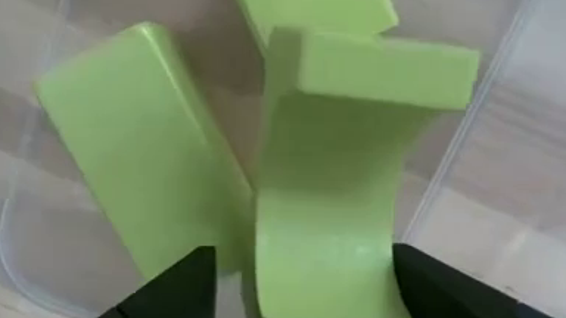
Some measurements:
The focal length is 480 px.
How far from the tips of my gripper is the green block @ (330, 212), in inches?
0.7 in
